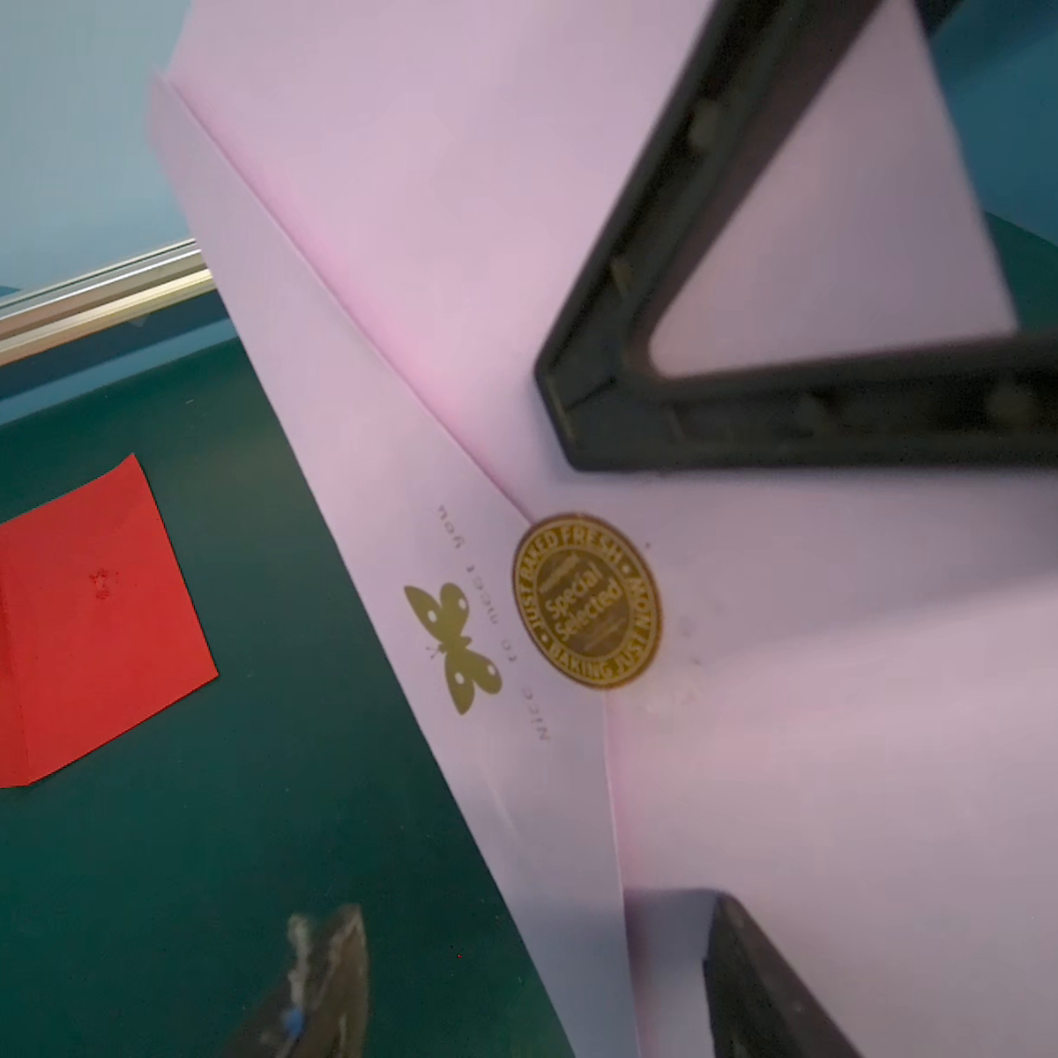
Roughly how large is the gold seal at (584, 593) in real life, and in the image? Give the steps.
Real size ≈ 2.7 cm
Edge pixels: (545, 520), (631, 680)
Size in the image = √((631 − 545)² + (680 − 520)²) = 182 px
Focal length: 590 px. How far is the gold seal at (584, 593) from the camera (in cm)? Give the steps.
Depth = focal length × real size / size in the image = 590 × 2.7 / 182 = 8.8 cm
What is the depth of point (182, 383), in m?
0.50
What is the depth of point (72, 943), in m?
0.28
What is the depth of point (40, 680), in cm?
36.0
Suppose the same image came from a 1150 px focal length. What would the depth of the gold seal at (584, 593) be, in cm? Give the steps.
Depth = focal length × real size / size in the image = 1150 × 2.7 / 182 = 17.1 cm
